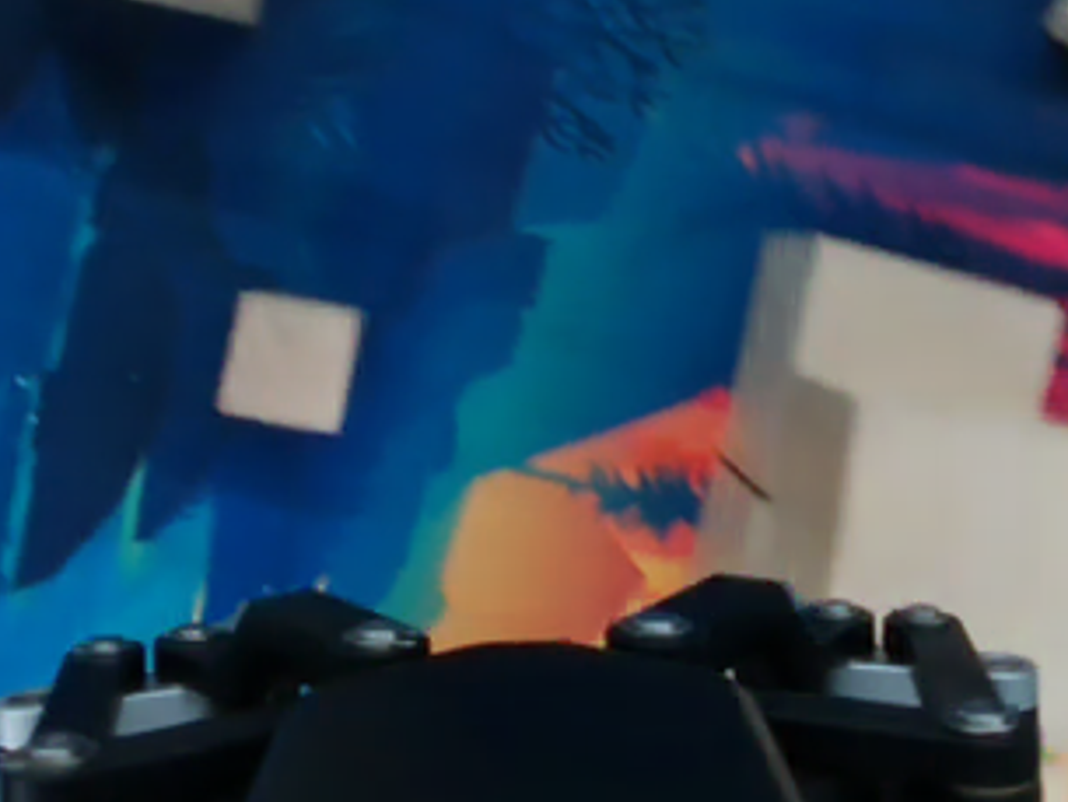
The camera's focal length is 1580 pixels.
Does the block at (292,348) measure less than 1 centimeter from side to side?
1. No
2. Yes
1.
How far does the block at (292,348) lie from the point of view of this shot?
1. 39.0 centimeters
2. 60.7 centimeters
1.
